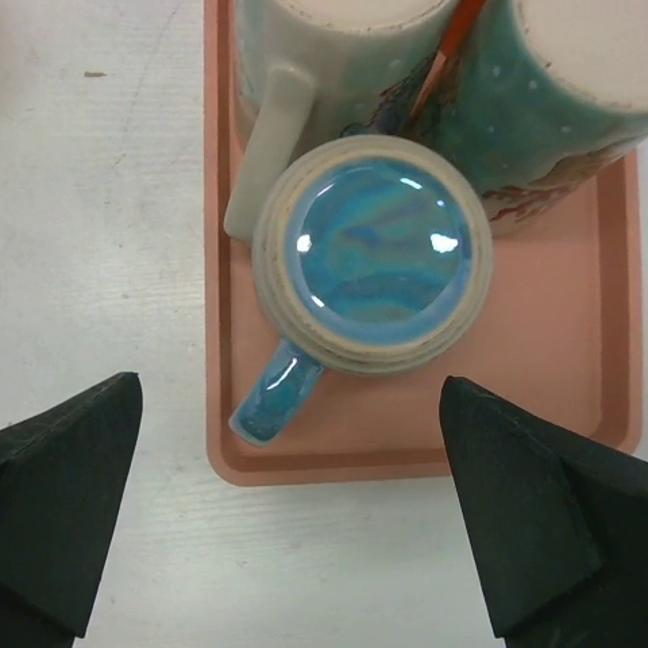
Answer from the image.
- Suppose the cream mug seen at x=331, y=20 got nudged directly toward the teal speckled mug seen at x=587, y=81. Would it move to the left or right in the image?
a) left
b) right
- b)
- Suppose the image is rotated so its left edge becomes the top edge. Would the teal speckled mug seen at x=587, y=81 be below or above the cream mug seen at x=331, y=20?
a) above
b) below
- b)
